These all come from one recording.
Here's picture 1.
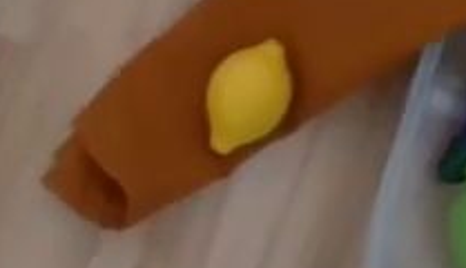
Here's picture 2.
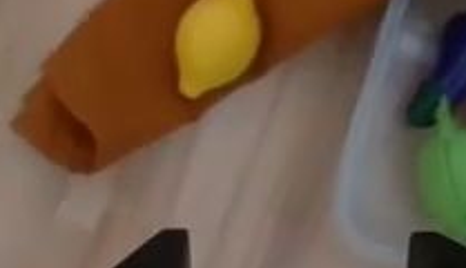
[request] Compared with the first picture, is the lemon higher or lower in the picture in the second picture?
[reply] higher
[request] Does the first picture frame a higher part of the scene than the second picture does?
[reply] yes
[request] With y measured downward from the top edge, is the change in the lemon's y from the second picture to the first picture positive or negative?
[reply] positive
